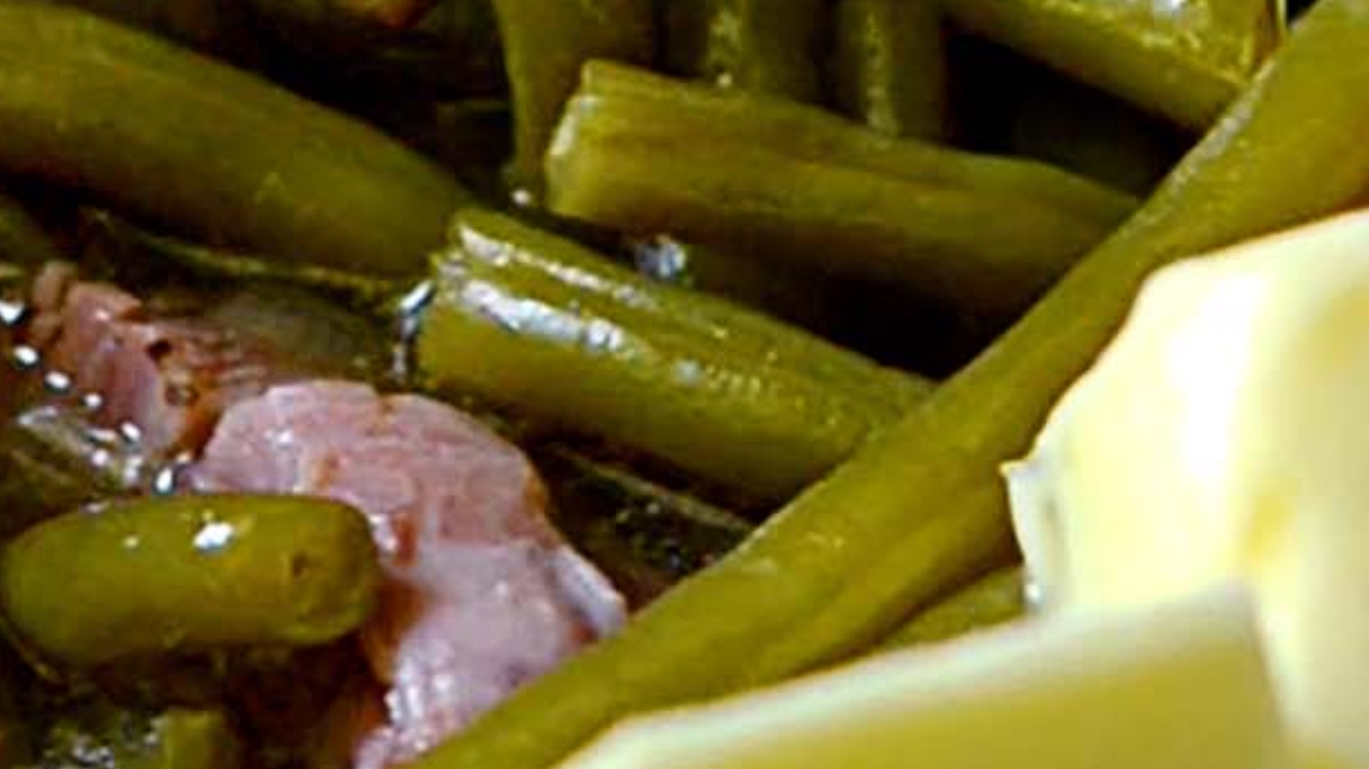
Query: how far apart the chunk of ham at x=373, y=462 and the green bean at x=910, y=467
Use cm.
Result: Around 3 centimeters, point to point.
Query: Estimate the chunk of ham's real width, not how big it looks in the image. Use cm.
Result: I'd put it at 2 centimeters.
